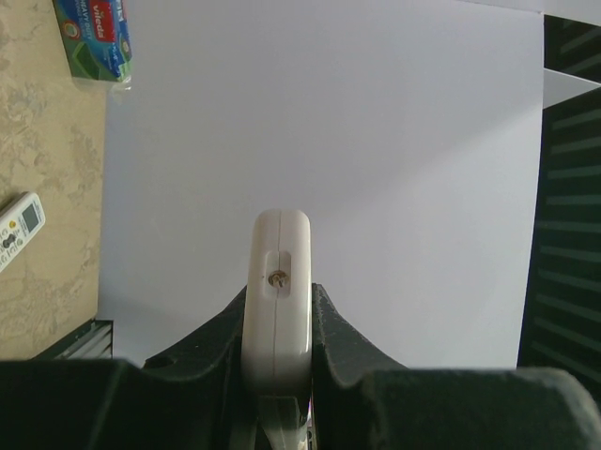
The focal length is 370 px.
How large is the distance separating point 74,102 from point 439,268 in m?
0.76

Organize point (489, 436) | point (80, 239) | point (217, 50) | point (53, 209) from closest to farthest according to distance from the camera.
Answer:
point (489, 436)
point (53, 209)
point (80, 239)
point (217, 50)

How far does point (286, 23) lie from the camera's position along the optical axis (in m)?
0.76

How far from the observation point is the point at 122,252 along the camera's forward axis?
0.74m

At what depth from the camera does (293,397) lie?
0.09m

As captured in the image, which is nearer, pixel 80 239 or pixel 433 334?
pixel 80 239

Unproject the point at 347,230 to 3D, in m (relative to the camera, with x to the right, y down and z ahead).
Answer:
(0.089, 0.005, 0.786)

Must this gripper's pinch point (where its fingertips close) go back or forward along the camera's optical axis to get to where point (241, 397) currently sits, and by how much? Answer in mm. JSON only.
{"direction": "back", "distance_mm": 58}

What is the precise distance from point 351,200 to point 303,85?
0.857 feet

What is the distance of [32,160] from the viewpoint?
47.0 centimetres

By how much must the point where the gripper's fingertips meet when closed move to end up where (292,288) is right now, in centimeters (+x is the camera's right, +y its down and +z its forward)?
(0.5, -0.9, -5.5)

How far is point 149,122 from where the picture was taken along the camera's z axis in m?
0.73

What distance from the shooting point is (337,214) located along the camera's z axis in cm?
78.2

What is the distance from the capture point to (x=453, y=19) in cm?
79.5

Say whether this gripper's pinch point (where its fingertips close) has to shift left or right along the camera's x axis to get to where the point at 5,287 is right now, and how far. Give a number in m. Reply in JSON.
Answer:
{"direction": "left", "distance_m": 0.354}

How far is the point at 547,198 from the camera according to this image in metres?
2.21

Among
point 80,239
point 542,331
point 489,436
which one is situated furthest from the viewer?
point 542,331

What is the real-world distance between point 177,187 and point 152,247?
134mm

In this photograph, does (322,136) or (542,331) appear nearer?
(322,136)

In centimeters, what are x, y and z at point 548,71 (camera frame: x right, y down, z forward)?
(64.6, -41.7, 96.4)

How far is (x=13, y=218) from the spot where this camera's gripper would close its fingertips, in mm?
416

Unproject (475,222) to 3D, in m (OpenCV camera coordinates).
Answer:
(0.378, -0.012, 0.815)

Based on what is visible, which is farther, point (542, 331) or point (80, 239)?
point (542, 331)

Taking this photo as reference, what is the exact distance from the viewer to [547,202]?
2.20 m

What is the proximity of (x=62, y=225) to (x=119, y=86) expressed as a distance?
0.772 ft

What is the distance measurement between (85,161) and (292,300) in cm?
65.2

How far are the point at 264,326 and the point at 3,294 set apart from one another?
0.49 m
